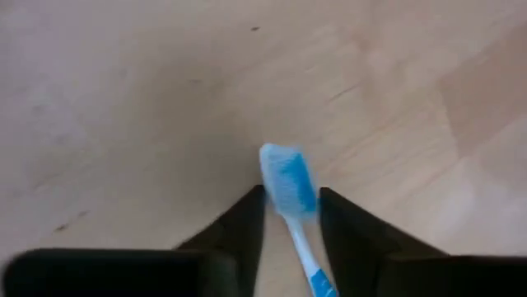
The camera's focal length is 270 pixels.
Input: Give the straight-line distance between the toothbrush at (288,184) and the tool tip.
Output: Around 1.1 centimetres to the toothbrush at (288,184).
